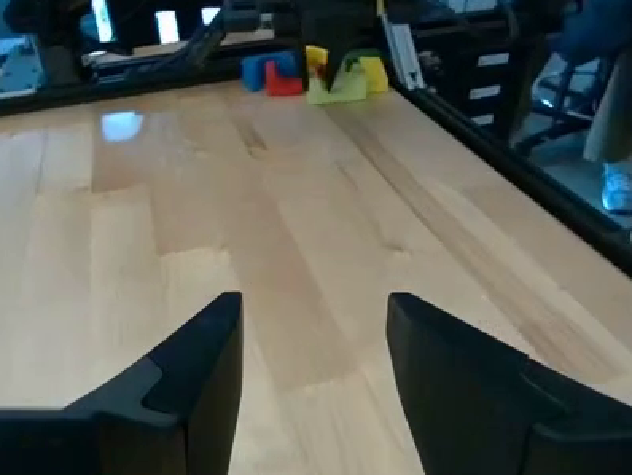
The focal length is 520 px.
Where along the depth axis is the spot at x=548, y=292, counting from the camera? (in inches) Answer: That's 13.0 in.
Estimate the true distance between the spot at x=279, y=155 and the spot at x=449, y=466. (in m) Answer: I'd say 0.400 m.
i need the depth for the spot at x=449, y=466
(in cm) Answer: Depth: 8.1 cm.
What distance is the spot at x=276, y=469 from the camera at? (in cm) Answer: Its depth is about 23.5 cm.
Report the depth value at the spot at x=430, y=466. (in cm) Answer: Approximately 8.8 cm.
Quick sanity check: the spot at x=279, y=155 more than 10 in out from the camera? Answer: Yes.
